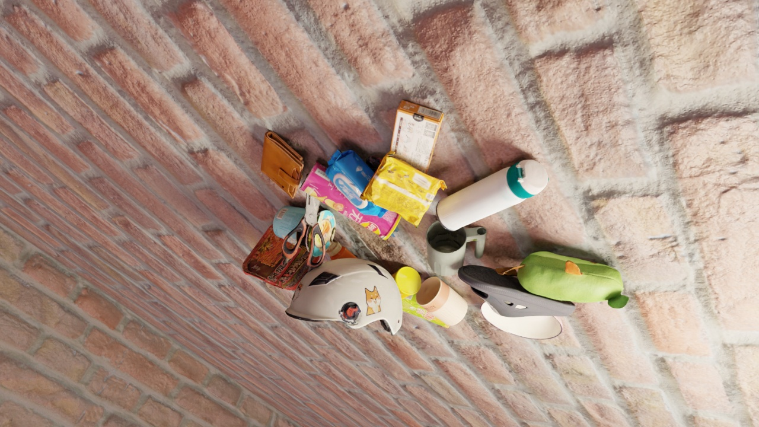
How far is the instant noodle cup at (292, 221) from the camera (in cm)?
128.8
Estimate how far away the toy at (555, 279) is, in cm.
106.5
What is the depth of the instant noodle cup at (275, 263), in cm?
135.5
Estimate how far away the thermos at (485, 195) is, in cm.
96.9
